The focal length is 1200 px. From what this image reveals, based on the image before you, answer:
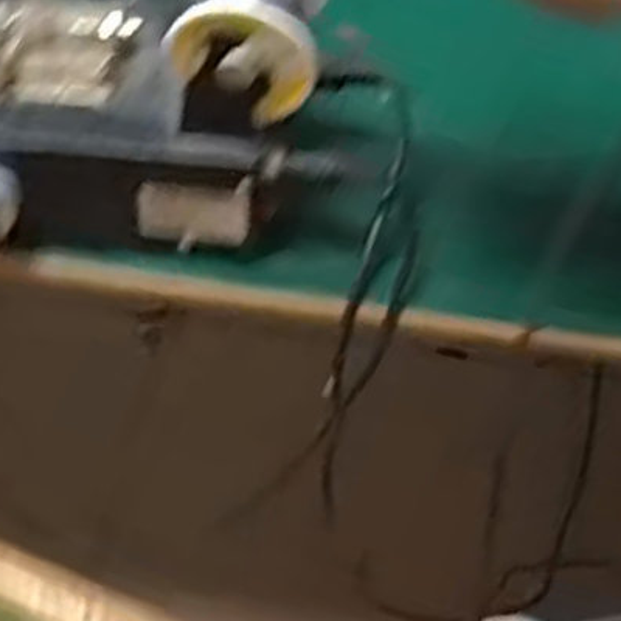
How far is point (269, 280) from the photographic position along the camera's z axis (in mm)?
586

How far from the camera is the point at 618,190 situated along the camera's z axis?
61.2 cm

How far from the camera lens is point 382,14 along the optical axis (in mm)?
776

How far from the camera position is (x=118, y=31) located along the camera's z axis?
0.556 metres

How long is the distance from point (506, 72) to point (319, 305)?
0.227 metres

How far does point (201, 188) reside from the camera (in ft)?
1.793

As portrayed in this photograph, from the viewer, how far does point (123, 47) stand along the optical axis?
56.3 centimetres

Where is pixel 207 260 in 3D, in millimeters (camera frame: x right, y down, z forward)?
(-51, -25, 581)

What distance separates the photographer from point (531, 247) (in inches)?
24.16

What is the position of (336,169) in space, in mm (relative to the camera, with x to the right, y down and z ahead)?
(11, -66, 558)

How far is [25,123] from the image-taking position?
1.762 feet

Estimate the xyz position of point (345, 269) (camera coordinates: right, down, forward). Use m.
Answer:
(0.017, -0.021, 0.596)

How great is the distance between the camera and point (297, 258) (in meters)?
0.593
